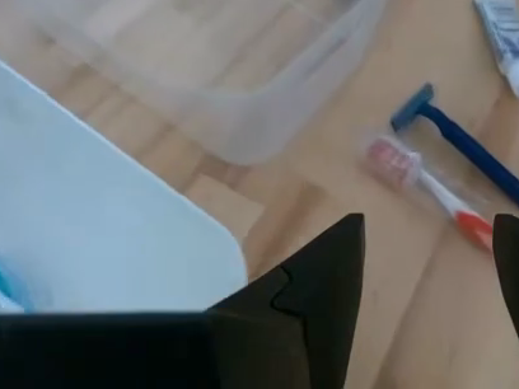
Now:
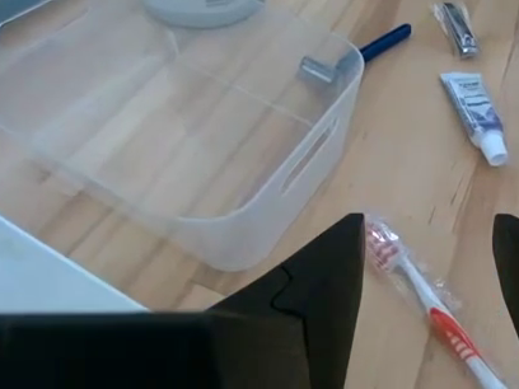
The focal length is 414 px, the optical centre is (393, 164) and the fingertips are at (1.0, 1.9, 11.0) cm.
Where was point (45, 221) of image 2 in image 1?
[50, 86]
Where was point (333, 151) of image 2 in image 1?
[352, 57]
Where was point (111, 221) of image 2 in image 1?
[118, 98]
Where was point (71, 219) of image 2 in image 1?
[77, 88]
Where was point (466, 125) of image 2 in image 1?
[495, 50]
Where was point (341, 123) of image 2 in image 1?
[363, 30]
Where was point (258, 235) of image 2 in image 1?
[271, 130]
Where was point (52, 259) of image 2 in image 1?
[67, 121]
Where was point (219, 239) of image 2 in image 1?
[229, 126]
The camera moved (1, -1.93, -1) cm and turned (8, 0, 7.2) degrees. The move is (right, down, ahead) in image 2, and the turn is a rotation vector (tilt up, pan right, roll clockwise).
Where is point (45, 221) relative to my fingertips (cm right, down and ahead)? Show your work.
In image 1: (50, 86)
Lens distortion: small
With the camera's turn undone = (50, 86) rotated by (-8, 0, -7.2) degrees = (50, 187)
Disparity in y = 187 - 221 = -34 px
Pixels from centre = 187 - 164 = 23 px
Depth = (focal length * move down - pixels from centre * move ahead) / disparity = (414 * (-1.93) - 23 * (-1)) / (-34) = (-799.02 - (-23)) / (-34) = -776.02 / (-34) = 22.8 cm
Right of the camera ~ -19.5 cm
Down from the camera ~ 3.2 cm
Offset = (right, down, depth) - fingertips = (-19.5, 3.2, 22.8) - (1.0, 1.9, 11.0) = (-20.5, 1.3, 11.8) cm
Between the fingers? no
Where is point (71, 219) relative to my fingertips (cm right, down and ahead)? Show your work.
In image 1: (77, 88)
Lens distortion: small
With the camera's turn undone = (77, 88) rotated by (-8, 0, -7.2) degrees = (76, 186)
Disparity in y = 186 - 219 = -33 px
Pixels from centre = 186 - 164 = 22 px
Depth = (focal length * move down - pixels from centre * move ahead) / disparity = (414 * (-1.93) - 22 * (-1)) / (-33) = (-799.02 - (-22)) / (-33) = -777.02 / (-33) = 23.5 cm
Right of the camera ~ -18.6 cm
Down from the camera ~ 3.2 cm
Offset = (right, down, depth) - fingertips = (-18.6, 3.2, 23.5) - (1.0, 1.9, 11.0) = (-19.6, 1.3, 12.5) cm
Between the fingers? no
